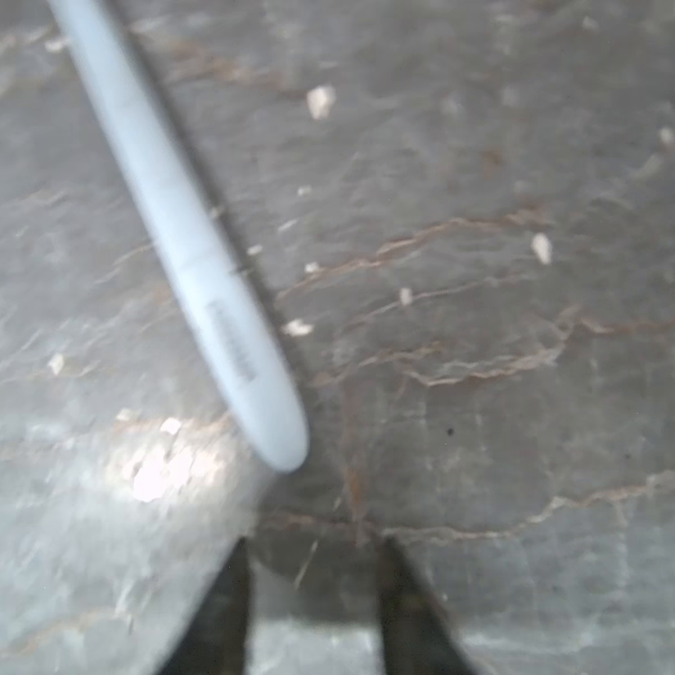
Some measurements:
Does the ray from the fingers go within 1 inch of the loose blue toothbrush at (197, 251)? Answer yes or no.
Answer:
No.
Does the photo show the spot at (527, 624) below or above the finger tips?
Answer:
In the photo, the spot at (527, 624) is below the finger tips.
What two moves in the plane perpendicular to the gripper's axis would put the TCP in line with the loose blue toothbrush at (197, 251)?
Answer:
Move the gripper 1.2 inches left and 2.6 inches up.
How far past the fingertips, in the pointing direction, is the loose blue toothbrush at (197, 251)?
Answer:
Around 1.0 inches forward.
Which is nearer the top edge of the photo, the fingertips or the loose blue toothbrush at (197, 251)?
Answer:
The loose blue toothbrush at (197, 251) is nearer the top of the photo than the fingertips.
